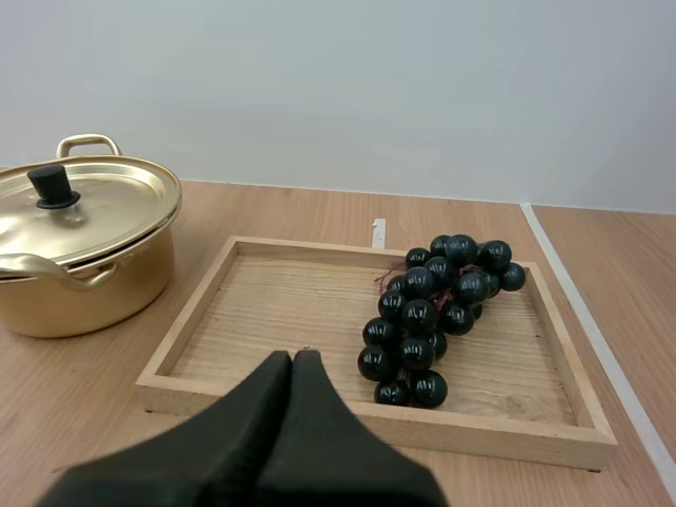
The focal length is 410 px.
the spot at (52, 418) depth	23.9 centimeters
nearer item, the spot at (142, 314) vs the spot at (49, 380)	the spot at (49, 380)
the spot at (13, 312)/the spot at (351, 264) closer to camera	the spot at (13, 312)
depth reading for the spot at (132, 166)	35.7 centimeters
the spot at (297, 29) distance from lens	39.5 centimeters
